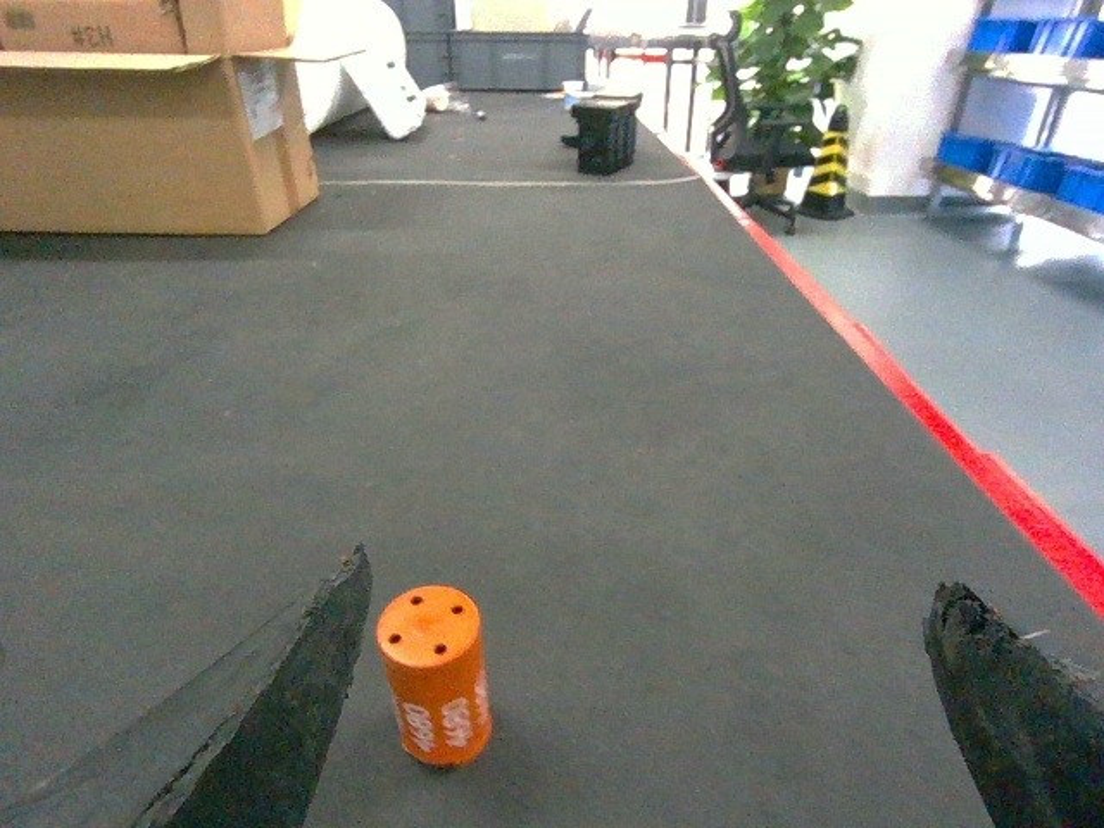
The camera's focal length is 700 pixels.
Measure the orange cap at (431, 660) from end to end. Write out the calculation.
Real size: about 8.5 cm
Endpoints: (424, 587), (442, 764)
Size in pixels = sqrt((442 - 424)^2 + (764 - 587)^2) = 178 px
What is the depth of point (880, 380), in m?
0.690
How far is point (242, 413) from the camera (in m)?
0.621
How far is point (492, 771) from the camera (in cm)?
32.9
